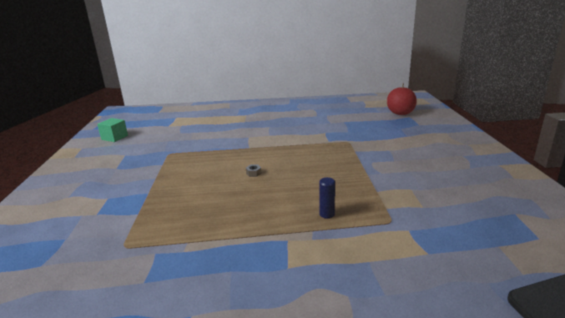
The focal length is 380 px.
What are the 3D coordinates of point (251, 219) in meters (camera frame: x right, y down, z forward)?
(-0.036, 0.071, 0.457)

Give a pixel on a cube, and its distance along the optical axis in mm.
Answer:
(113, 129), 679 mm

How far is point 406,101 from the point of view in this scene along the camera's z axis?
0.715 meters

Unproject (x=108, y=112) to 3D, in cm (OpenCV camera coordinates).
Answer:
(-36.7, -10.1, 83.6)

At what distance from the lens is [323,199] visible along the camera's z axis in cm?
43.7

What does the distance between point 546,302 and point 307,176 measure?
1.029ft

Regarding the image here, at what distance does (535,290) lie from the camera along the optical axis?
32.4cm

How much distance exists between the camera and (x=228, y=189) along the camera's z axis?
52.0 centimetres

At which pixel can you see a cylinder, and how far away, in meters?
[326,197], 0.434 meters

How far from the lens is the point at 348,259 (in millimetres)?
387

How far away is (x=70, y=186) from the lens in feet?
1.817

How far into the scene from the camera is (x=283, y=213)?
0.464 metres

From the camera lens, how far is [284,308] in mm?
338

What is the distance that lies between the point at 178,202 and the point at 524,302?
39.3cm
